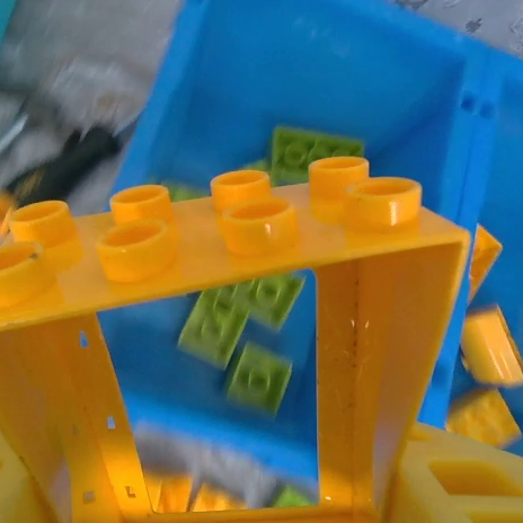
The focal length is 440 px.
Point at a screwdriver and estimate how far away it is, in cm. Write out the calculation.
Pixel: (52, 179)
Opposite edges: (51, 159), (71, 189)
Apparent size = √((71 - 51)² + (189 - 159)²) = 36 px
Real size ≈ 2.1 cm
Depth = focal length · real size / apparent size = 440 · 2.1 / 36 = 25.7 cm
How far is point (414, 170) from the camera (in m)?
0.24
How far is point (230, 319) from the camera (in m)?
0.27
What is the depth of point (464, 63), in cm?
22.2
